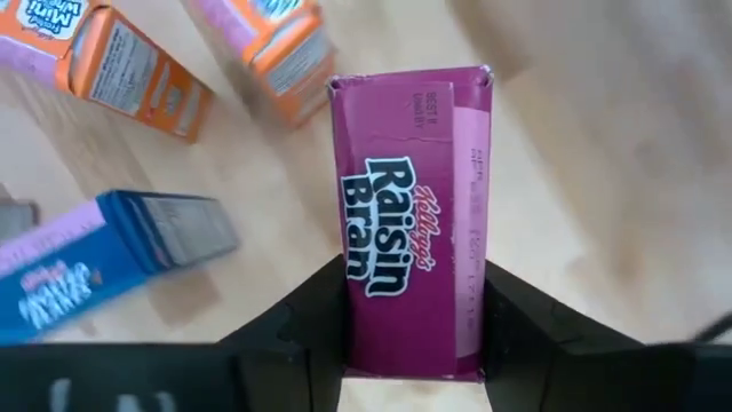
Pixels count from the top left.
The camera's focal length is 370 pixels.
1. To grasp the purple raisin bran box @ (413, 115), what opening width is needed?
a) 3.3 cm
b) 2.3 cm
a) 3.3 cm
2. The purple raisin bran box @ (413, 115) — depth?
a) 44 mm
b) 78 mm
b) 78 mm
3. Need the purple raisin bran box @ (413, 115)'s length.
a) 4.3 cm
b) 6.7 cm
b) 6.7 cm
